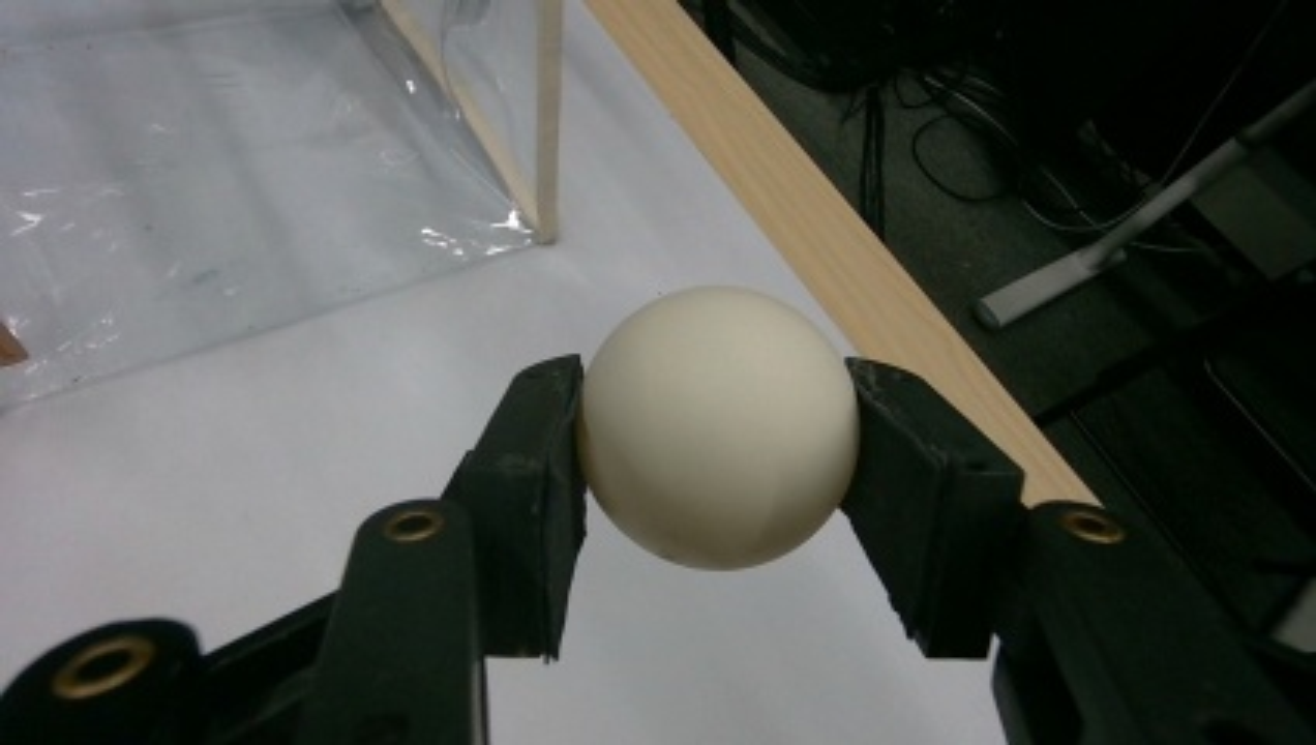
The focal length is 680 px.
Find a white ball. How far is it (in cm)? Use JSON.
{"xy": [718, 411], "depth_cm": 8.4}
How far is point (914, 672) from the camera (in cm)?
29.7
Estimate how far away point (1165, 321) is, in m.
1.477
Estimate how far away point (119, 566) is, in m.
0.239
